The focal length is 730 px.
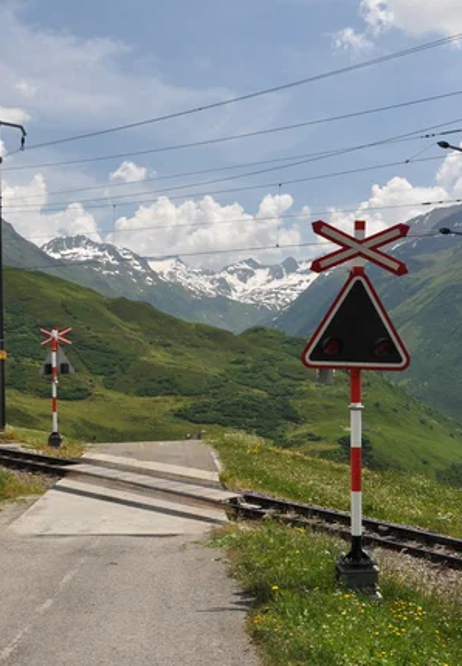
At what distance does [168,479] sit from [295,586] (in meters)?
12.7

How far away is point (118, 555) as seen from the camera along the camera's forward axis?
1368 centimetres

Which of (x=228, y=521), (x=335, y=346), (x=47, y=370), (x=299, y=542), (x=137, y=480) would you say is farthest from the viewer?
(x=47, y=370)

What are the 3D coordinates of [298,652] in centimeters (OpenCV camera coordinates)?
(74, 350, 791)

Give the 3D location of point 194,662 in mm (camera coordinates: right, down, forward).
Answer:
(-409, 3700, 8100)

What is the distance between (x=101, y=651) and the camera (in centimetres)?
841

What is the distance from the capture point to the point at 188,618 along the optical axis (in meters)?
9.70

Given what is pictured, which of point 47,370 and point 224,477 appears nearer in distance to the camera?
point 224,477

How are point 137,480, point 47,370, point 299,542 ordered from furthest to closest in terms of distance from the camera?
point 47,370 → point 137,480 → point 299,542

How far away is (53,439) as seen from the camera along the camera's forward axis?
29756 mm

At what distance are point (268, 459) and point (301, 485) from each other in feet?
27.3

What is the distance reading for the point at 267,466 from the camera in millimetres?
28663

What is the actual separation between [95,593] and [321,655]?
4.41 metres

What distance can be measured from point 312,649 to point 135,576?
4875mm

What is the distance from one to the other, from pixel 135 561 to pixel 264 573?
10.5 feet

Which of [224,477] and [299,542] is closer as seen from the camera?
[299,542]

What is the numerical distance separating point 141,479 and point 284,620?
14.1 m

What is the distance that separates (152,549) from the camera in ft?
46.7

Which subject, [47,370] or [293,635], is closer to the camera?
[293,635]

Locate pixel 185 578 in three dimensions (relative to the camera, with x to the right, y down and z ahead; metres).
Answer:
(-0.75, 4.04, 11.91)

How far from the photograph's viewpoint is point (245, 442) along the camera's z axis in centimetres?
3752

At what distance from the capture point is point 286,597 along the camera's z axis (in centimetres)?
989

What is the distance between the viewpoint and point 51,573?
12122mm
